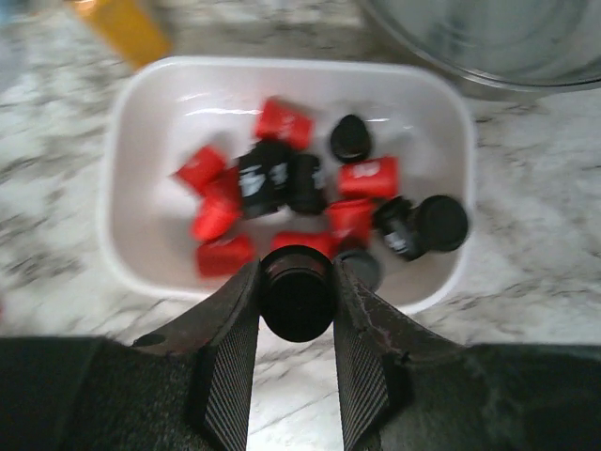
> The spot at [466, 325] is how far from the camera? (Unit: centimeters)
29.3 cm
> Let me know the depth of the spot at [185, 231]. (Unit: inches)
12.1 in
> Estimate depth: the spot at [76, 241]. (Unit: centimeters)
31.4 cm
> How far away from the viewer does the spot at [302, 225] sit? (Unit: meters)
0.300 m
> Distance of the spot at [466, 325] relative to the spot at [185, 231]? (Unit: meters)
0.241 m
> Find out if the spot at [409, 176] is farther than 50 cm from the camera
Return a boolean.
false
